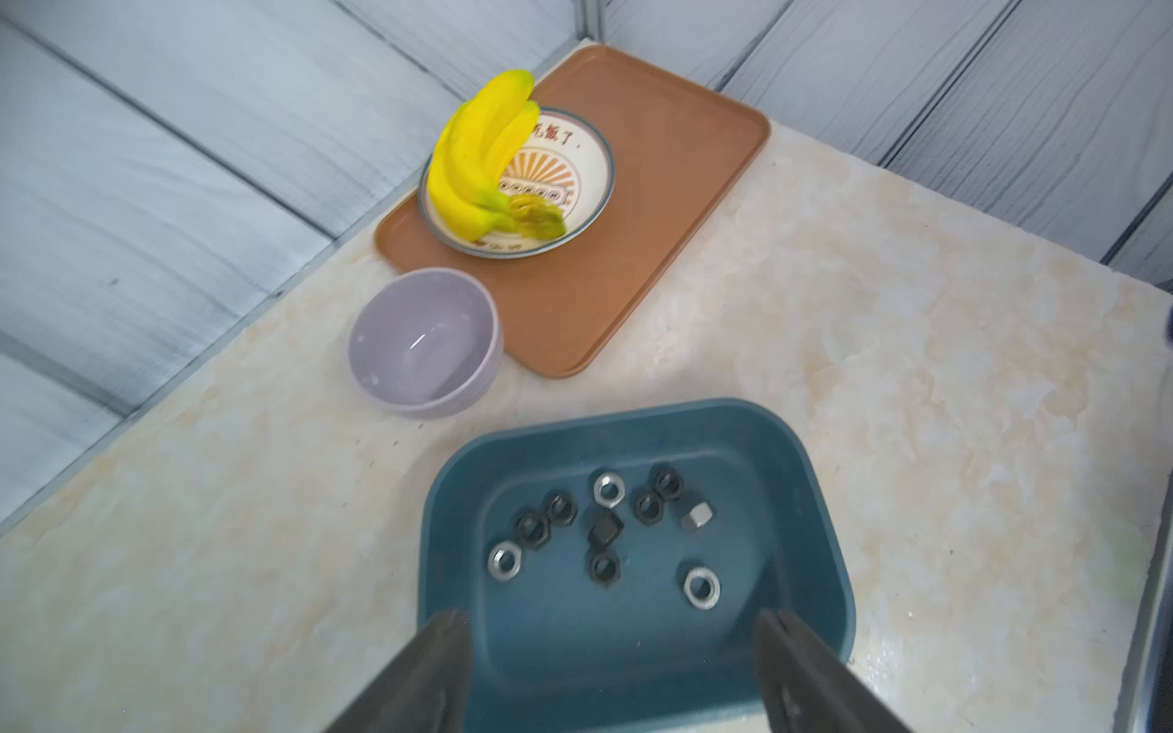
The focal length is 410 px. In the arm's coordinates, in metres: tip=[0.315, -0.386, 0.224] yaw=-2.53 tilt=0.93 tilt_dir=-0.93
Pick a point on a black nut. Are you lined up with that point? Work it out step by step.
Black nut: pixel (531, 523)
Where the gripper would land if lowered straight down: (609, 608)
Offset right in the picture ≈ -0.056 m
Offset up in the picture ≈ 0.053 m
Picture right, in the arm's axes = (cos(yaw), sin(yaw)) = (cos(-2.53), sin(-2.53)) = (-0.819, -0.574)
Picture up, in the arm's axes = (-sin(yaw), cos(yaw)) = (0.574, -0.819)
Move = offset right * picture right + offset up * picture up = -0.056 * (-0.819, -0.574) + 0.053 * (0.574, -0.819) = (0.076, -0.011) m
Target = tip + move = (0.315, -0.386) + (0.076, -0.011) = (0.391, -0.397) m
Length of the move = sqrt(0.076^2 + (-0.011)^2) = 0.077 m
Lined up (within 0.02 m)? 0.077 >= 0.02, so no
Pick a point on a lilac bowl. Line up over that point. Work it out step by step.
Lilac bowl: pixel (425, 344)
Where the gripper would land if lowered straight down: (609, 608)
Offset right in the picture ≈ -0.155 m
Offset up in the picture ≈ 0.188 m
Picture right, in the arm's axes = (cos(yaw), sin(yaw)) = (cos(-2.53), sin(-2.53)) = (-0.819, -0.574)
Picture up, in the arm's axes = (-sin(yaw), cos(yaw)) = (0.574, -0.819)
Move = offset right * picture right + offset up * picture up = -0.155 * (-0.819, -0.574) + 0.188 * (0.574, -0.819) = (0.235, -0.065) m
Target = tip + move = (0.315, -0.386) + (0.235, -0.065) = (0.550, -0.451) m
Length of the move = sqrt(0.235^2 + (-0.065)^2) = 0.244 m
Lined up before moving (within 0.02 m)? 0.244 >= 0.02, so no
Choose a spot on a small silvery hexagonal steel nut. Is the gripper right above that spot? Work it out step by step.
Small silvery hexagonal steel nut: pixel (698, 515)
Where the gripper would land if lowered straight down: (609, 608)
Offset right in the picture ≈ 0.062 m
Offset up in the picture ≈ 0.054 m
Picture right, in the arm's axes = (cos(yaw), sin(yaw)) = (cos(-2.53), sin(-2.53)) = (-0.819, -0.574)
Picture up, in the arm's axes = (-sin(yaw), cos(yaw)) = (0.574, -0.819)
Move = offset right * picture right + offset up * picture up = 0.062 * (-0.819, -0.574) + 0.054 * (0.574, -0.819) = (-0.020, -0.080) m
Target = tip + move = (0.315, -0.386) + (-0.020, -0.080) = (0.295, -0.466) m
Length of the move = sqrt((-0.020)^2 + (-0.080)^2) = 0.082 m
Lined up (within 0.02 m)? 0.082 >= 0.02, so no
